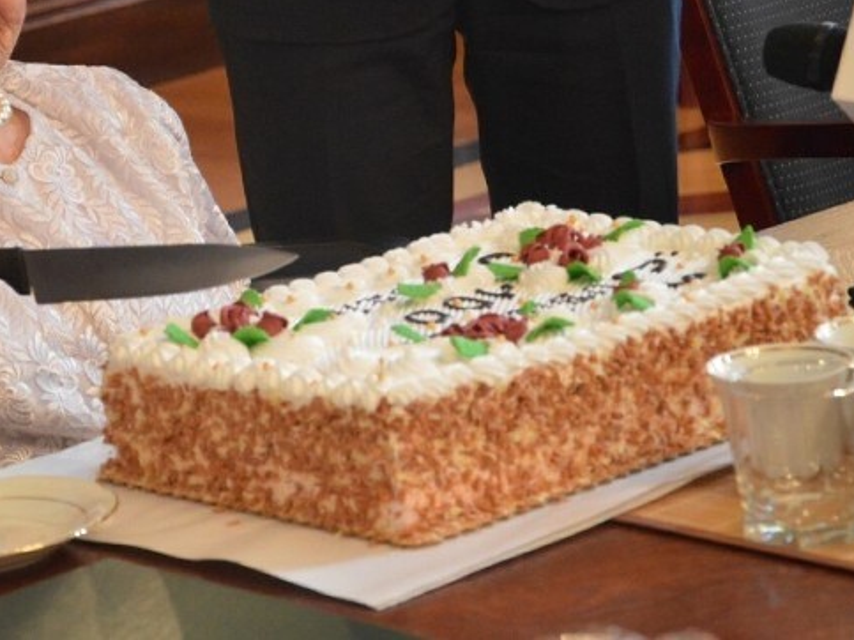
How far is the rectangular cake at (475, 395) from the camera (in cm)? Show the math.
Edge pixels: (109, 480), (827, 250)
Real size ≈ 40.0 cm
Size in pixels = √((827 - 109)² + (480 - 250)²) = 754 px
Focal length ≈ 4210 px
Depth = focal length × real size / size in pixels = 4210 × 40.0 / 754 = 223.3 cm
